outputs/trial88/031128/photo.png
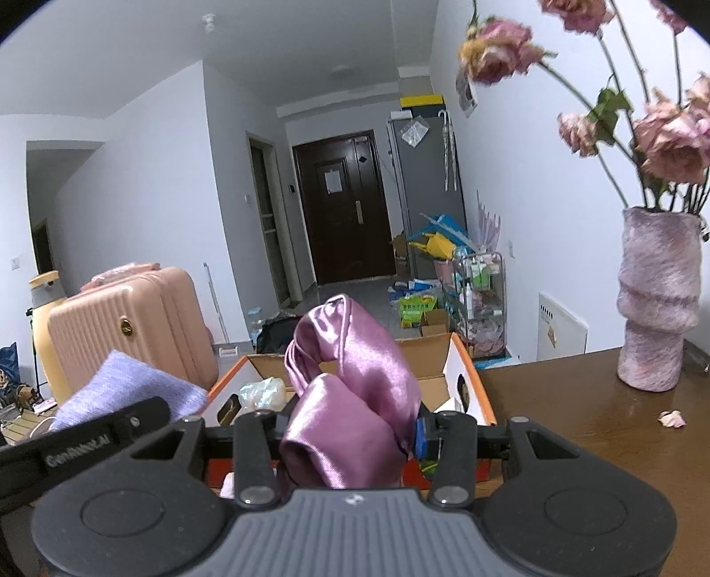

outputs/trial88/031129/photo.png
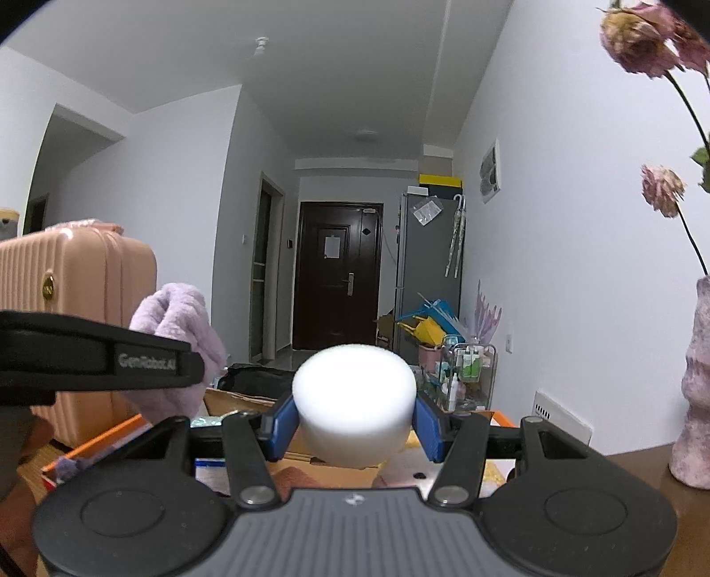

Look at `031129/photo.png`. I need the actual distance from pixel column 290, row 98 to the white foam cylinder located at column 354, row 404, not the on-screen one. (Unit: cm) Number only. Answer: 330.2
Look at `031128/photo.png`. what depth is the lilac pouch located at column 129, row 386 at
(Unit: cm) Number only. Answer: 16.6
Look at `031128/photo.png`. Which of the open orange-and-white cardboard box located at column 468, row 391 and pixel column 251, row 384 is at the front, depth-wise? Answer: open orange-and-white cardboard box located at column 468, row 391
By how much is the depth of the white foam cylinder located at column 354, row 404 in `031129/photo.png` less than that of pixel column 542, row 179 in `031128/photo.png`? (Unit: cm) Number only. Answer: 90.6
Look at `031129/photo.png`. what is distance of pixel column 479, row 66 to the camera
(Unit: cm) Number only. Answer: 168.0
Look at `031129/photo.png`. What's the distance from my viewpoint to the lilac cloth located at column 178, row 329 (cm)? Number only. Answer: 17.0
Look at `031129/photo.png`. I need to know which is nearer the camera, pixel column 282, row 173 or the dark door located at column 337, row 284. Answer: pixel column 282, row 173
